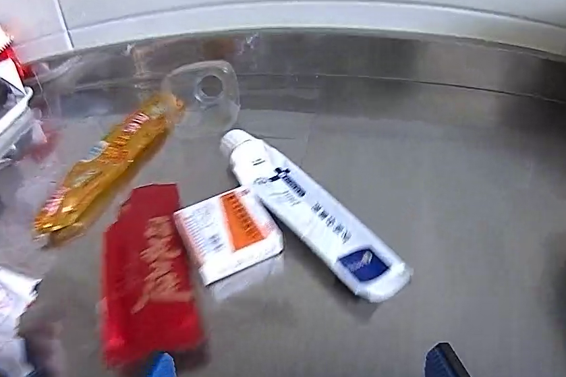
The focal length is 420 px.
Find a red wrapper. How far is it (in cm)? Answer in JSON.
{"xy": [148, 272], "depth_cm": 22.6}
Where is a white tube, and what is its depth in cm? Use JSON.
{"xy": [311, 212], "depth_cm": 26.1}
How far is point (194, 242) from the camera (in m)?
0.234
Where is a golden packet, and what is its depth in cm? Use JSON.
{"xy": [108, 172], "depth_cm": 30.2}
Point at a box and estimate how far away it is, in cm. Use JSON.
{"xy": [227, 232], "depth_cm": 23.7}
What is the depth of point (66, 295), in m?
0.238
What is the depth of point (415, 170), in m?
0.297
